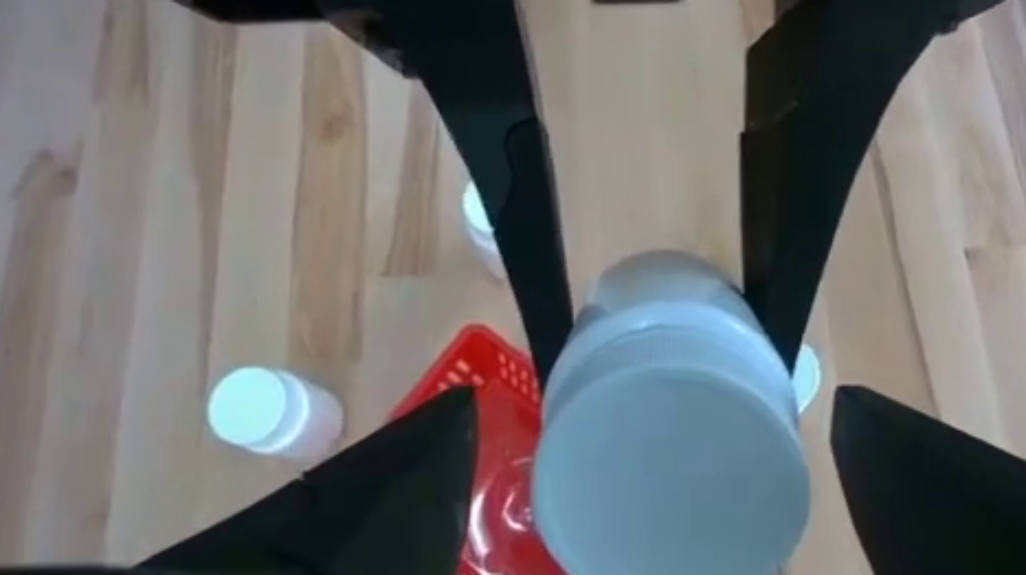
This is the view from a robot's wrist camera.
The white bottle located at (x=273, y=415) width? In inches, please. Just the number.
1.5

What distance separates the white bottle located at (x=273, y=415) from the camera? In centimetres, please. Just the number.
32.3

